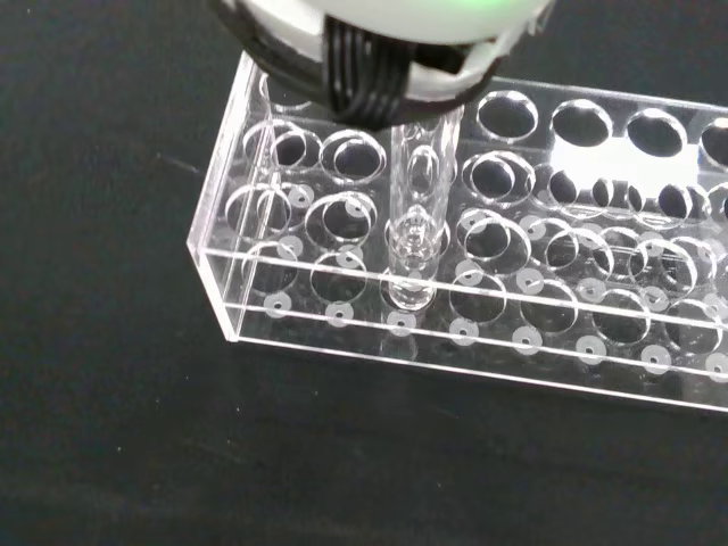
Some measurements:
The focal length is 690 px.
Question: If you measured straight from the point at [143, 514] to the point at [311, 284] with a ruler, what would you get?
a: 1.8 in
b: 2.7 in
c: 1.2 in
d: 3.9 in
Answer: d

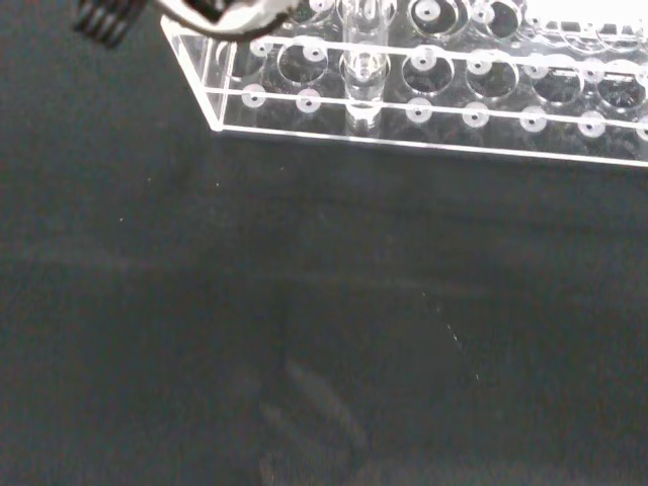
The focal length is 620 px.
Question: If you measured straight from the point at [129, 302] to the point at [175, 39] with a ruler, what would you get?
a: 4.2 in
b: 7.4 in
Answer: a

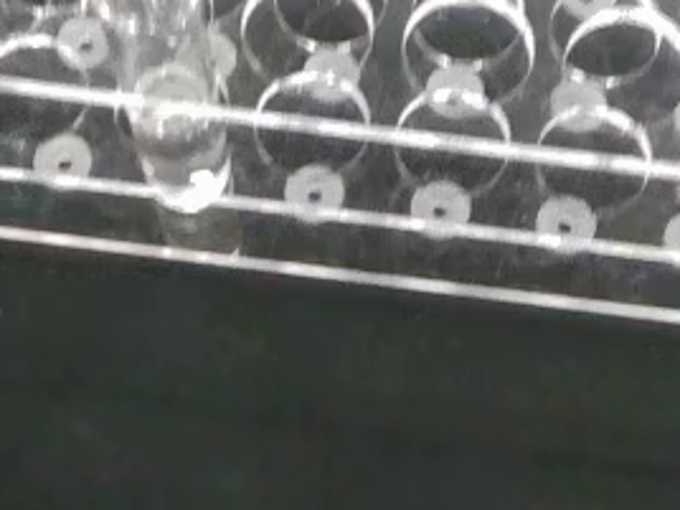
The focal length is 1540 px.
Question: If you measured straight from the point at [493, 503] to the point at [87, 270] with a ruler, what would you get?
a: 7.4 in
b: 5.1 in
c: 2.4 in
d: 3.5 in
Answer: d

